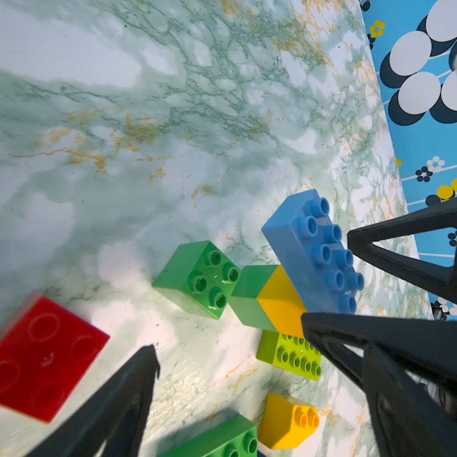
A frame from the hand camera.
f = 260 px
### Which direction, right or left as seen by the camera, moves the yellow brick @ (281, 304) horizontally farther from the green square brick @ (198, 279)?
Right.

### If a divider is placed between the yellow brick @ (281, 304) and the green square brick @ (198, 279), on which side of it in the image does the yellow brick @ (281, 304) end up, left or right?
Right.

